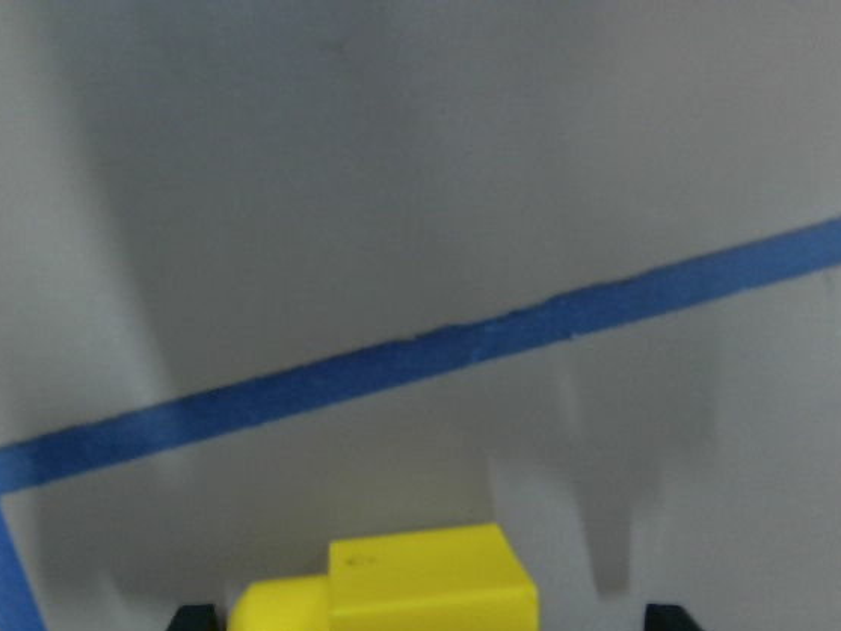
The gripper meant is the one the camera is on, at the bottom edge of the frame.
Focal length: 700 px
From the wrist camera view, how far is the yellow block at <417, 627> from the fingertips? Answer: It's 3.6 cm.
